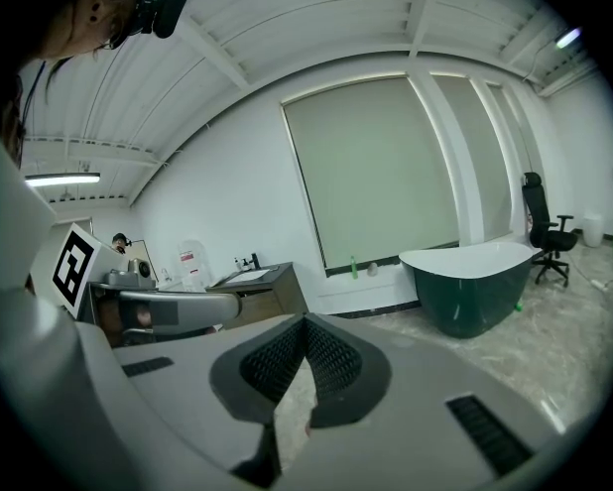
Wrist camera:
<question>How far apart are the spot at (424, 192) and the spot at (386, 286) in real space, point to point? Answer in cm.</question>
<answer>103.2</answer>
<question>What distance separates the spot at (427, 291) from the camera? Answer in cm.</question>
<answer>83.7</answer>
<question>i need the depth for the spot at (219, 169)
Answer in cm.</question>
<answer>156.1</answer>
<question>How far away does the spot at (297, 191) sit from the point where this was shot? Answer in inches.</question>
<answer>55.3</answer>
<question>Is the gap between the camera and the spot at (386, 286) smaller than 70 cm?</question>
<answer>No</answer>
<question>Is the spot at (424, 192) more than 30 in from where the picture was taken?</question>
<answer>Yes</answer>
